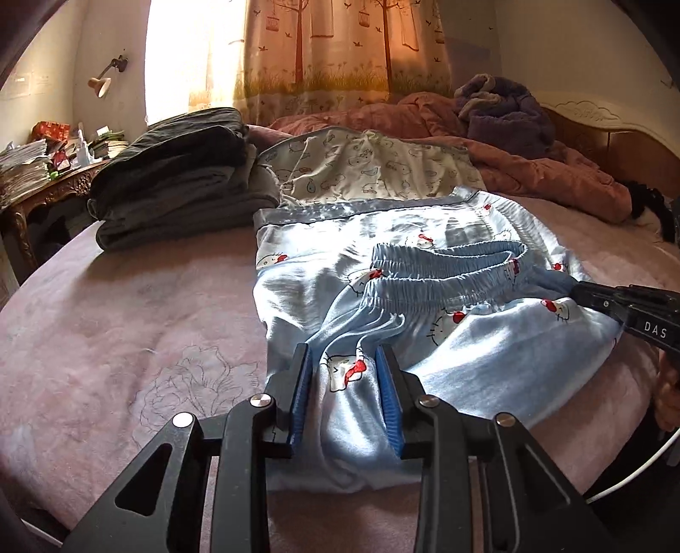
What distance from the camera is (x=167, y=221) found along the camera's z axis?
0.971ft

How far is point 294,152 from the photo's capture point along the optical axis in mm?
468

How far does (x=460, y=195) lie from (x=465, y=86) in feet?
2.501

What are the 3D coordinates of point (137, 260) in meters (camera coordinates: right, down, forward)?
(-0.247, -0.028, 0.249)

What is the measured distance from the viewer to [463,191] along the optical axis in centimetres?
33.0

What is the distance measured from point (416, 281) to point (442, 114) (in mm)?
945

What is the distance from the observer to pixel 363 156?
0.465m

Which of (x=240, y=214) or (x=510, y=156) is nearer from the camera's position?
(x=240, y=214)

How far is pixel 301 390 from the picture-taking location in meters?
0.084

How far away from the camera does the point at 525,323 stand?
0.345 ft

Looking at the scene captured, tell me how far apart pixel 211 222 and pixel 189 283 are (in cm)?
14.0

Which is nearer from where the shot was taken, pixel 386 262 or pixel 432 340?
pixel 432 340

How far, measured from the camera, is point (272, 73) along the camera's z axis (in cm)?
98.8

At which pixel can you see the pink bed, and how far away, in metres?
[128, 331], 0.146 metres

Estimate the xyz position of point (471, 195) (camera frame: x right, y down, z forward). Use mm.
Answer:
(183, -122, 311)

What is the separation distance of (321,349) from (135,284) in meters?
0.214

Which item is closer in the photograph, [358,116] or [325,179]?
[325,179]

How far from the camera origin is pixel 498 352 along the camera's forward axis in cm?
10.0
